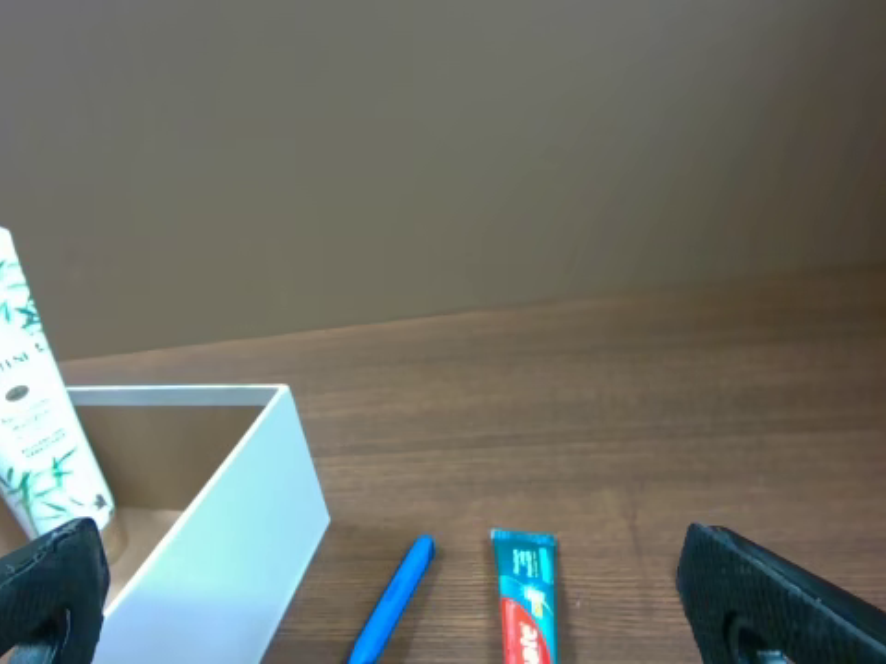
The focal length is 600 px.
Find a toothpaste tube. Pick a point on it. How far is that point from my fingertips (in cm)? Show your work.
Where the fingertips would meet: pixel (406, 549), depth: about 9.5 cm
Toothpaste tube: pixel (526, 550), depth: about 31.7 cm
Ahead = object depth - fingertip depth = 31.7 - 9.5 = 22.2 cm
Right of the fingertips: about 6.3 cm
Down from the fingertips: about 8.3 cm
Straight-line distance = sqrt(ahead^2 + right^2 + down^2) = sqrt(22.2^2 + 6.3^2 + 8.3^2) = 24.5 cm
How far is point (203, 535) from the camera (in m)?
0.25
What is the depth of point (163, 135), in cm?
56.9
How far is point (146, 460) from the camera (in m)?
0.39
